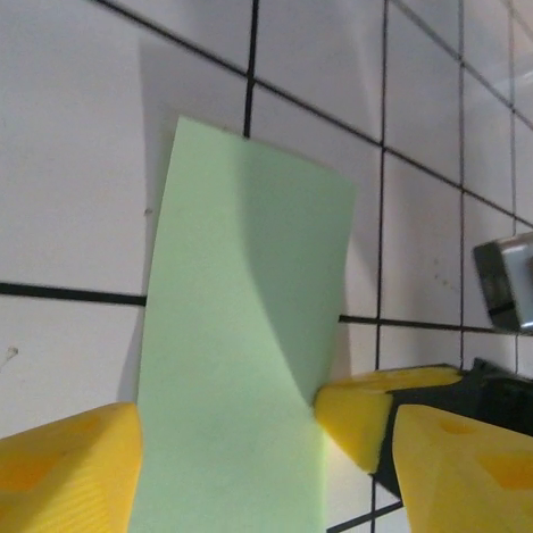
Operator: I need to line up with the green paper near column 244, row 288. How far sideways, in centimetres? Count left as positive.
Robot: 0.8
Operator: For this image, determine the depth of the green paper. Use centimetres.
Robot: 18.5
